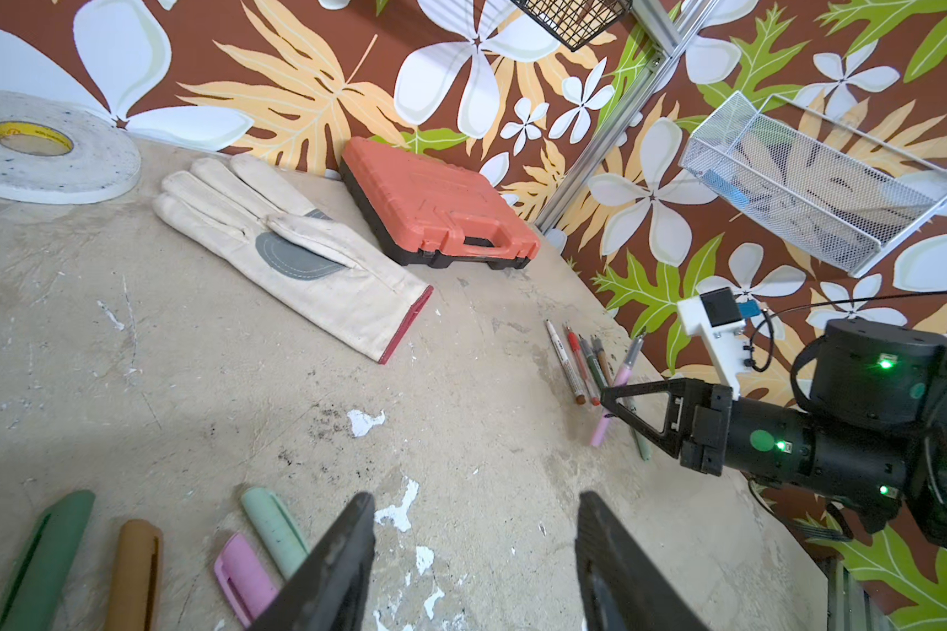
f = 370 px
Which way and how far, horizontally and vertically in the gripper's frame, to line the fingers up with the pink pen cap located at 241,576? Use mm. 116 mm to the left / 106 mm down
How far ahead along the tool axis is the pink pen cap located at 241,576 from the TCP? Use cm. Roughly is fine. 4 cm
